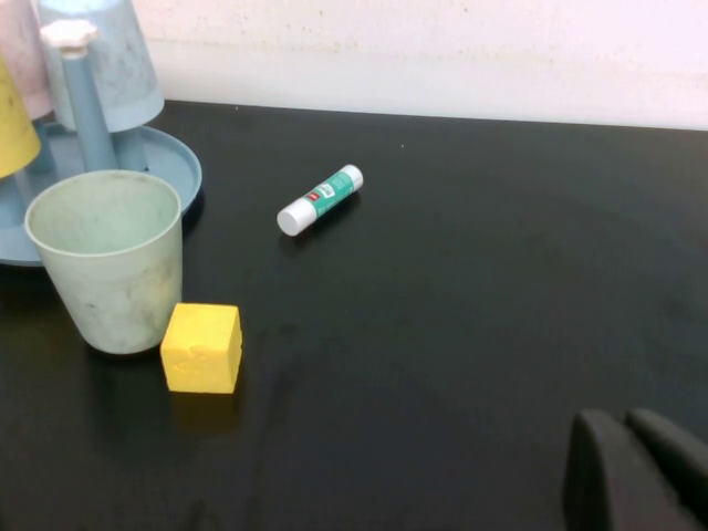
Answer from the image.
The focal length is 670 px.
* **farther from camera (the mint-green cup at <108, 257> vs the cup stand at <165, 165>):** the cup stand
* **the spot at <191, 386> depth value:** 37cm
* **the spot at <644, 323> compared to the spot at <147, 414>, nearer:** the spot at <147, 414>
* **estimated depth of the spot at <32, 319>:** 42cm
